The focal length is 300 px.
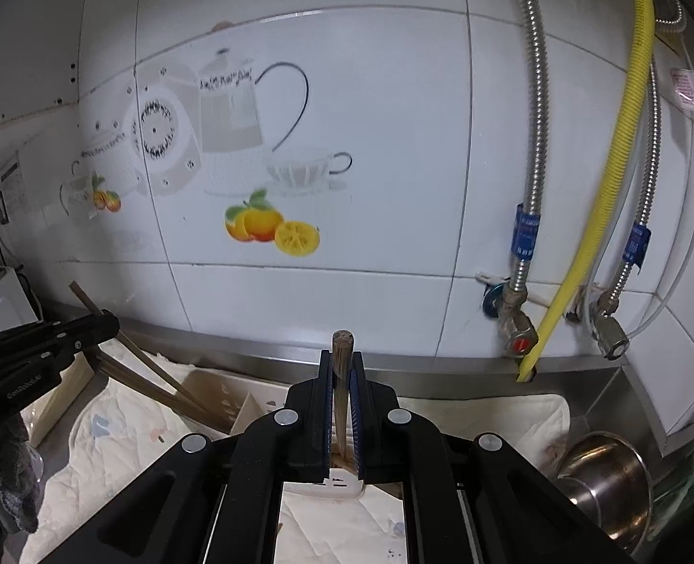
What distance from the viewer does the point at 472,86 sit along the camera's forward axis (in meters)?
0.187

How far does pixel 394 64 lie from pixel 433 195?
0.119 m

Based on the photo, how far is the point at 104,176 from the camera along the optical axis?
266 mm

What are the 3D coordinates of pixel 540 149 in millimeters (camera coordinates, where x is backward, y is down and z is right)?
(-169, -98, 144)

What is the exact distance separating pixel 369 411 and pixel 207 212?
10.77 inches

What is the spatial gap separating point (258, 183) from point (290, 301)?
0.443 ft

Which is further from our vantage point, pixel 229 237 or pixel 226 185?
pixel 229 237

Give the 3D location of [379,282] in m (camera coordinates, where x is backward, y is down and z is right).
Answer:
(-0.298, 0.000, 0.032)

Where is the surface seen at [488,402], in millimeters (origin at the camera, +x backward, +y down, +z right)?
(-327, 153, 183)

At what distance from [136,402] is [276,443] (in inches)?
18.45

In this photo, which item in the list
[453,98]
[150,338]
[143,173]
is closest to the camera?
[453,98]

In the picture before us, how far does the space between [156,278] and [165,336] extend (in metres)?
0.089

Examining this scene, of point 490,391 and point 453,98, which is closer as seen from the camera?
point 453,98

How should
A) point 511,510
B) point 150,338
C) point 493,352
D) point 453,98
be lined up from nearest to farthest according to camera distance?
point 511,510, point 453,98, point 493,352, point 150,338

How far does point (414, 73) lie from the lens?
0.190 m

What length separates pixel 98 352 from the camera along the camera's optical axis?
0.549ft

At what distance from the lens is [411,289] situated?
0.296 meters

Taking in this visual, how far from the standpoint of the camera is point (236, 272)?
0.315 meters

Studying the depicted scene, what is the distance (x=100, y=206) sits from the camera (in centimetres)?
29.0

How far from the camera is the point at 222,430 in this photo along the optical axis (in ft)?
0.890

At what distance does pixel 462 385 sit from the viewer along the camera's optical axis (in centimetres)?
32.6

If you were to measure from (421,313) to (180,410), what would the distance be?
26.7 cm

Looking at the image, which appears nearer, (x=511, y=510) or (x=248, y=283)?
(x=511, y=510)
